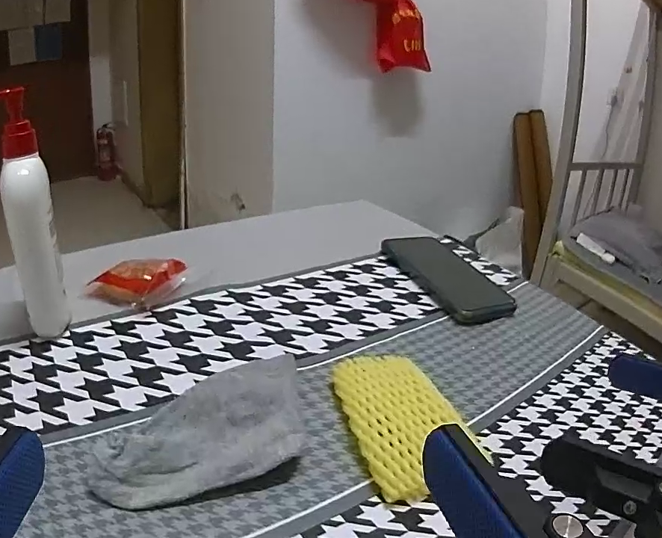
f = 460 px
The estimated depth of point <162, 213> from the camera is 108 inches.
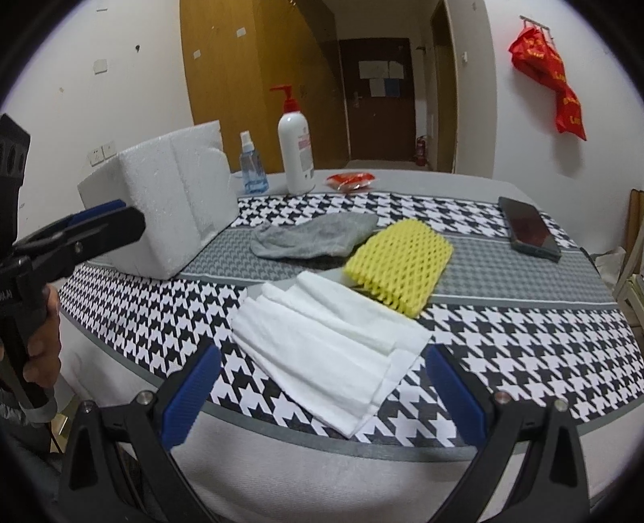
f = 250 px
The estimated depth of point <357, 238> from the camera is 10 inches.
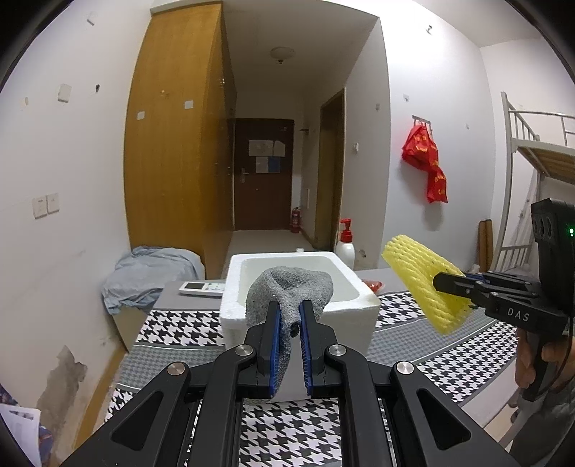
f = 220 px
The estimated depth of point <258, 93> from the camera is 126 inches.
